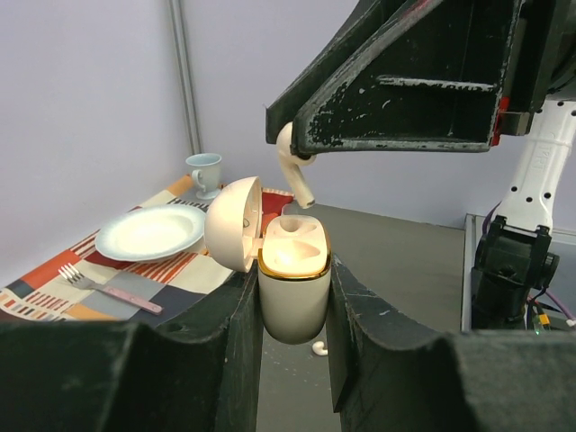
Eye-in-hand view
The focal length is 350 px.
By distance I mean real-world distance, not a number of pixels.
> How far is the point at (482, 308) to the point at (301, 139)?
The distance is about 49.8 cm.
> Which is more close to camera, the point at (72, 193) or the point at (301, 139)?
the point at (301, 139)
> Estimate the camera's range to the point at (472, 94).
Looks like 13.2 cm.
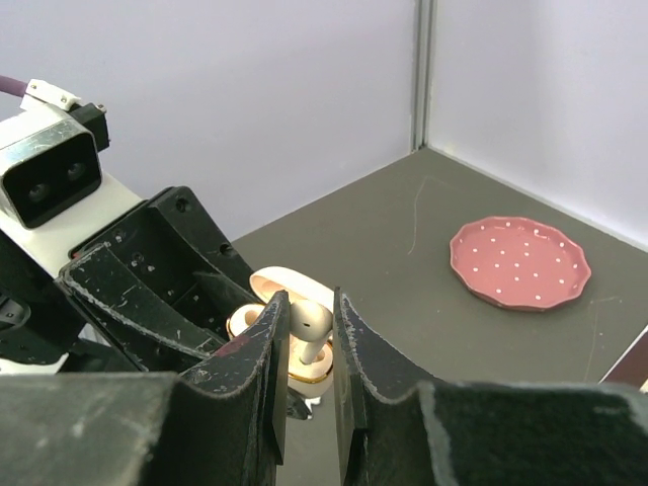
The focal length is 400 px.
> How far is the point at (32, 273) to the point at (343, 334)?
The distance is about 24.1 cm.
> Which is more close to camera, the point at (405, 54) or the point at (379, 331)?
the point at (379, 331)
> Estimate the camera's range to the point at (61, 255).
Looks like 18.5 cm.
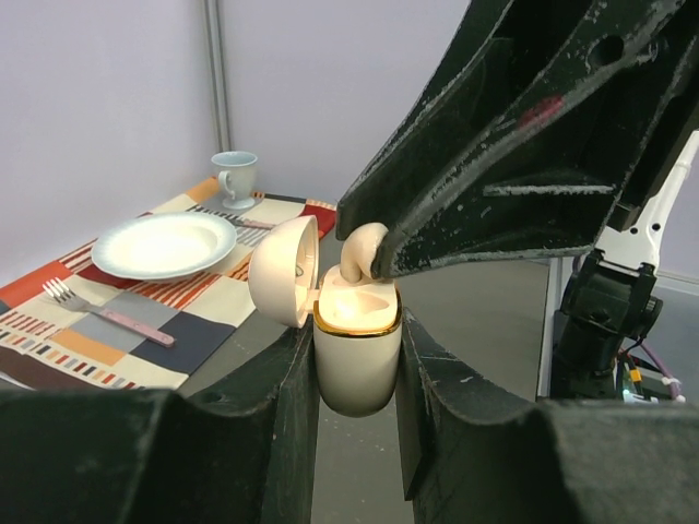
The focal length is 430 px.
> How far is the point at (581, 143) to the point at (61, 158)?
The distance is about 75.0 cm.
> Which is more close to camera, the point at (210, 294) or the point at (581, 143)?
the point at (581, 143)
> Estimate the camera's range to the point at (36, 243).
Looks like 64.8 cm.
